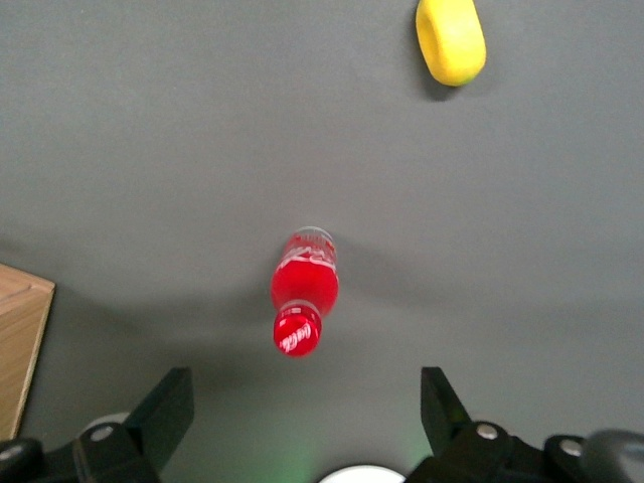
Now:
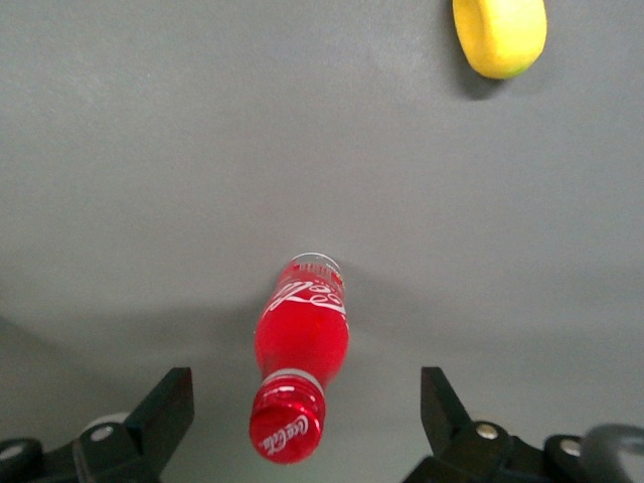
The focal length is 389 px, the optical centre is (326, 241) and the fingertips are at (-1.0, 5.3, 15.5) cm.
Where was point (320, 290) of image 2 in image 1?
[317, 252]
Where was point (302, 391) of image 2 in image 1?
[306, 311]
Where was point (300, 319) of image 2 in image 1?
[303, 271]
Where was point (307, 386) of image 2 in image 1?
[310, 309]
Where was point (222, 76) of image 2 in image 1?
[234, 87]
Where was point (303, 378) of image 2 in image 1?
[307, 305]
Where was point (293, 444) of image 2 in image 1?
[301, 342]
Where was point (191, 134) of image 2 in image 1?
[210, 135]
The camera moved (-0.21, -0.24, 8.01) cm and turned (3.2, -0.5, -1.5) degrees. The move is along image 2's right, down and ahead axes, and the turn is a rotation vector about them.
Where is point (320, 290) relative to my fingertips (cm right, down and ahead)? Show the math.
Match in image 1: (317, 252)
Lens distortion: small
Without the rotation = (317, 252) rotated by (-3.2, 0.5, 1.5) degrees = (320, 274)
Shift in y = 274 − 290 = -16 px
Pixels from centre = 274 − 241 = 33 px
Depth = (focal length × move down − pixels from centre × move ahead) ÷ shift = (389 × (-0.24) − 33 × 8.01) ÷ (-16) = (-93.36 − 264.33) ÷ (-16) = -357.69 ÷ (-16) = 22.4 cm
Right of the camera = (x − centre x) × depth ÷ focal length = (320 − 326) × 22.4 ÷ 389 = -0.3 cm
Down from the camera = (y − centre y) × depth ÷ focal length = (290 − 241) × 22.4 ÷ 389 = 2.8 cm
Offset = (right, down, depth) − fingertips = (-0.3, 2.8, 22.4) − (-1.0, 5.3, 15.5) = (0.7, -2.5, 6.9) cm
Would closing now pinch that exact spot? no
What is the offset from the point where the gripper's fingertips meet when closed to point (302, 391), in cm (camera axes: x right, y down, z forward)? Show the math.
Match in image 1: (306, 311)
Lens distortion: small
Without the rotation = (306, 311) rotated by (-3.2, 0.5, 1.5) degrees = (307, 333)
Shift in y = 333 − 391 = -58 px
Pixels from centre = 333 − 241 = 92 px
Depth = (focal length × move down − pixels from centre × move ahead) ÷ shift = (389 × (-0.24) − 92 × 8.01) ÷ (-58) = (-93.36 − 736.92) ÷ (-58) = -830.28 ÷ (-58) = 14.3 cm
Right of the camera = (x − centre x) × depth ÷ focal length = (302 − 326) × 14.3 ÷ 389 = -0.9 cm
Down from the camera = (y − centre y) × depth ÷ focal length = (391 − 241) × 14.3 ÷ 389 = 5.5 cm
Offset = (right, down, depth) − fingertips = (-0.9, 5.5, 14.3) − (-1.0, 5.3, 15.5) = (0.1, 0.2, -1.2) cm
Would closing now pinch that exact spot? yes
